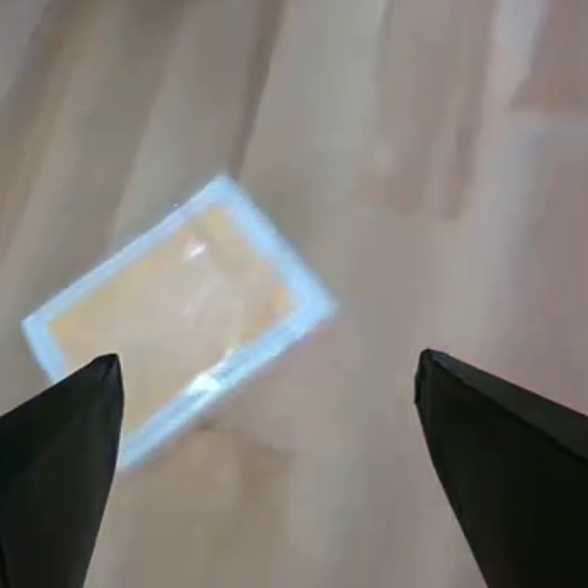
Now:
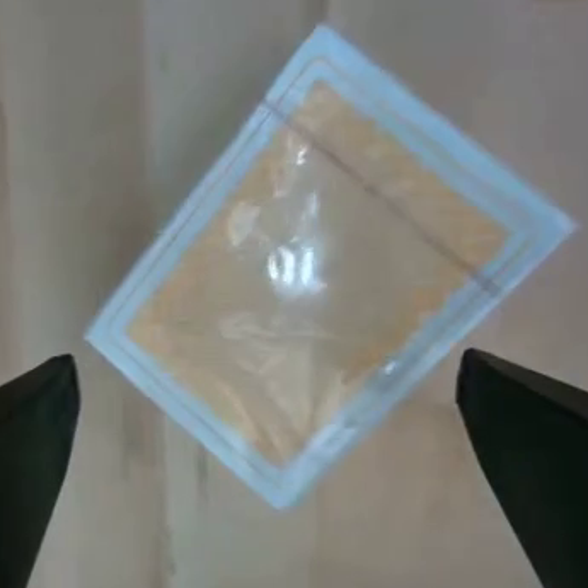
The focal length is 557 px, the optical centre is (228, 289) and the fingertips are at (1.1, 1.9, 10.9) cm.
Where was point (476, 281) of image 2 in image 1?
[279, 327]
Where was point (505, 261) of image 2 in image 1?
[297, 317]
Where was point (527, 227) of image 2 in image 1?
[312, 301]
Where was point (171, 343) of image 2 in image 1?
[77, 337]
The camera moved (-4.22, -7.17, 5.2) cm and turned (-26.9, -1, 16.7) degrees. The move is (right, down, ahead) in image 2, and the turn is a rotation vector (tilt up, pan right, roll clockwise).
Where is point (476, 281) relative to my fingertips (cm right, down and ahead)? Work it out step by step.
Match in image 1: (279, 327)
Lens distortion: small
Without the rotation = (279, 327) rotated by (26.9, 1, -16.7) degrees = (263, 36)
Parallax in y = 36 - 281 = -245 px
Pixels from centre = 36 - 289 = -253 px
Depth = (focal length * move down - pixels from centre * move ahead) / parallax = (557 * (-7.17) - (-253) * 5.2) / (-245) = (-3993.69 - (-1315.6)) / (-245) = -2678.09 / (-245) = 10.9 cm
Right of the camera = (x - centre x) * depth / focal length = (476 - 228) * 10.9 / 557 = 4.9 cm
Down from the camera = (y - centre y) * depth / focal length = (281 - 289) * 10.9 / 557 = -0.2 cm
From the fingertips = (right, down, depth) - fingertips = (4.9, -0.2, 10.9) - (1.1, 1.9, 10.9) = (3.8, -2.1, 0.0) cm
Would the fingertips close on that exact spot? no
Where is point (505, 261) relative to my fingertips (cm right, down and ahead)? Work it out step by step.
Match in image 1: (297, 317)
Lens distortion: small
Without the rotation = (297, 317) rotated by (26.9, 1, -16.7) degrees = (279, 18)
Parallax in y = 18 - 261 = -243 px
Pixels from centre = 18 - 289 = -271 px
Depth = (focal length * move down - pixels from centre * move ahead) / parallax = (557 * (-7.17) - (-271) * 5.2) / (-243) = (-3993.69 - (-1409.2)) / (-243) = -2584.49 / (-243) = 10.6 cm
Right of the camera = (x - centre x) * depth / focal length = (505 - 228) * 10.6 / 557 = 5.3 cm
Down from the camera = (y - centre y) * depth / focal length = (261 - 289) * 10.6 / 557 = -0.5 cm
From the fingertips = (right, down, depth) - fingertips = (5.3, -0.5, 10.6) - (1.1, 1.9, 10.9) = (4.2, -2.4, -0.3) cm
Would the fingertips close on that exact spot? no
